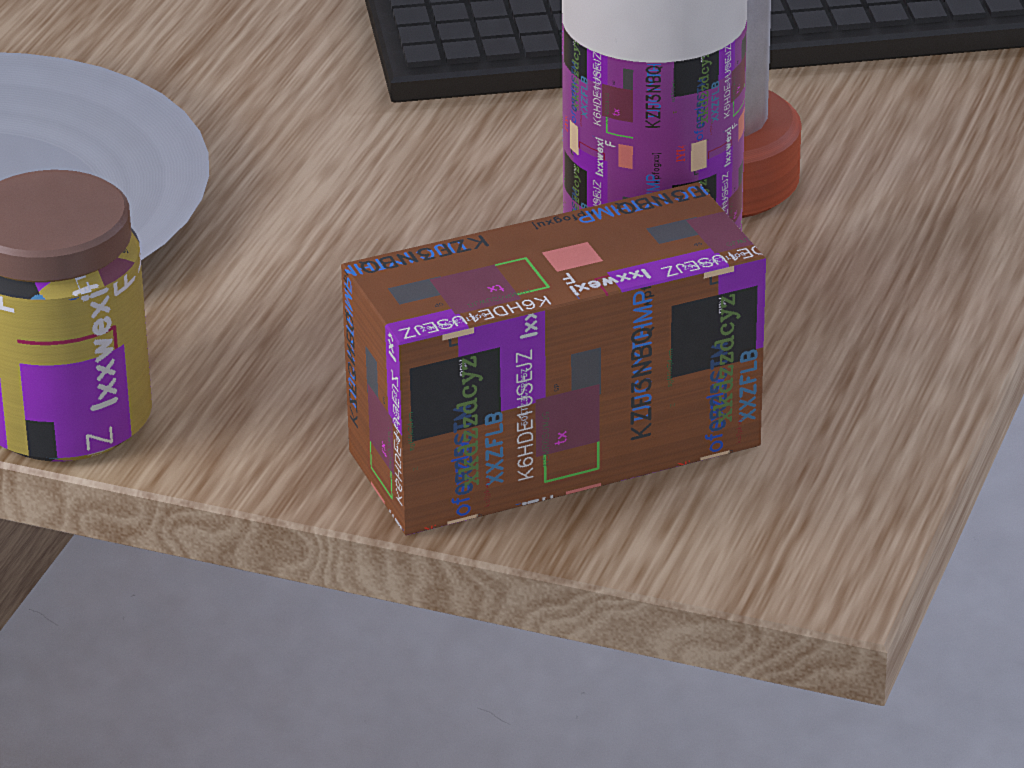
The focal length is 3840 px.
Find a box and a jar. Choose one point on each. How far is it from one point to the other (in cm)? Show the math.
Box: at (553, 356), depth ≈ 151.9 cm
Jar: at (70, 317), depth ≈ 153.9 cm
Difference in the image plane ≈ 19.4 cm
Depth difference = 153.9 − 151.9 = 2.0 cm
Distance = √(difference in the image plane² + depth difference²) = √(19.4² + 2.0²) = 19.5 cm
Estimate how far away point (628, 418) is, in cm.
155.1
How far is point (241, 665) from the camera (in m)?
2.535
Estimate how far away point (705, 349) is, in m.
1.548
